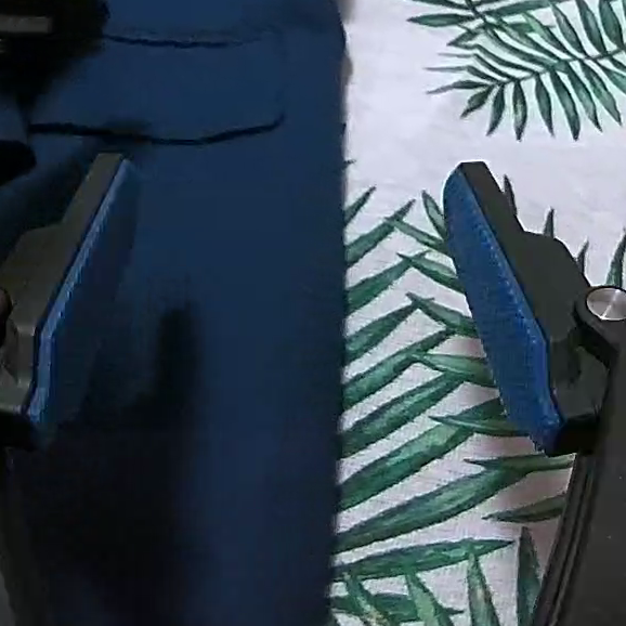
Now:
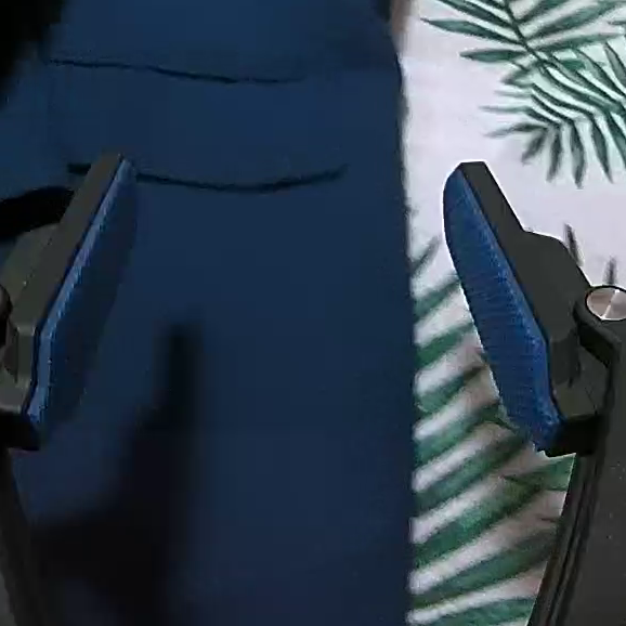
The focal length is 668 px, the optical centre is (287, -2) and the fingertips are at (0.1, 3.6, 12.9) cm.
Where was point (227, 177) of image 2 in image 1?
[175, 132]
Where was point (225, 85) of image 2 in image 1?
[178, 49]
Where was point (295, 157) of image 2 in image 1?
[238, 113]
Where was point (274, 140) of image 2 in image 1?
[220, 99]
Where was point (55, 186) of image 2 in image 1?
[11, 140]
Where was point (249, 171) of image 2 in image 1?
[196, 127]
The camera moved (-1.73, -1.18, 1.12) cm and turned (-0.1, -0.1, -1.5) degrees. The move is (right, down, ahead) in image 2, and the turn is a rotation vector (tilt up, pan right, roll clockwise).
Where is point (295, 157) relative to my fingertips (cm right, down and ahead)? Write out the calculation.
Match in image 1: (238, 113)
Lens distortion: small
Without the rotation = (238, 113) rotated by (0.1, 0.1, 1.5) degrees = (236, 110)
Shift in x = 236 - 295 = -59 px
Pixels from centre = 236 - 287 = -51 px
Depth = (focal length * move right - pixels from centre * move ahead) / shift = (668 * (-1.73) - (-51) * 1.12) / (-59) = (-1155.64 - (-57.12)) / (-59) = -1098.52 / (-59) = 18.6 cm
Right of the camera = (x - centre x) * depth / focal length = (295 - 287) * 18.6 / 668 = 0.2 cm
Down from the camera = (y - centre y) * depth / focal length = (157 - (-2)) * 18.6 / 668 = 4.4 cm
From the fingertips = (right, down, depth) - fingertips = (0.2, 4.4, 18.6) - (0.1, 3.6, 12.9) = (0.1, 0.8, 5.7) cm
If I closed now, would that point be between the fingertips? no
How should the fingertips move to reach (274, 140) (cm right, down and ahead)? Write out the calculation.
Match in image 1: (220, 99)
Lens distortion: small
Without the rotation = (220, 99) rotated by (0.1, 0.1, 1.5) degrees = (219, 96)
Shift in x = 219 - 274 = -55 px
Pixels from centre = 219 - 287 = -68 px
Depth = (focal length * move right - pixels from centre * move ahead) / shift = (668 * (-1.73) - (-68) * 1.12) / (-55) = (-1155.64 - (-76.16)) / (-55) = -1079.48 / (-55) = 19.6 cm
Right of the camera = (x - centre x) * depth / focal length = (274 - 287) * 19.6 / 668 = -0.4 cm
Down from the camera = (y - centre y) * depth / focal length = (140 - (-2)) * 19.6 / 668 = 4.2 cm
From the fingertips = (right, down, depth) - fingertips = (-0.4, 4.2, 19.6) - (0.1, 3.6, 12.9) = (-0.5, 0.6, 6.7) cm
If I closed now, would that point be between the fingertips? no
